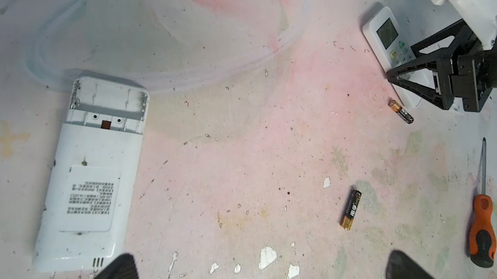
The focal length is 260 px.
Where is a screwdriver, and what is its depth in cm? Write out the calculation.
Position in the image: (482, 240)
Edges: (482, 140), (482, 267)
Apparent size = 267 - 140 = 127 px
True size ≈ 19.9 cm
Depth = focal length · true size / apparent size = 260 · 19.9 / 127 = 40.7 cm
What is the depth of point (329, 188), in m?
0.30
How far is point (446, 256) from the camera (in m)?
0.38
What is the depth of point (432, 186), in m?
0.39
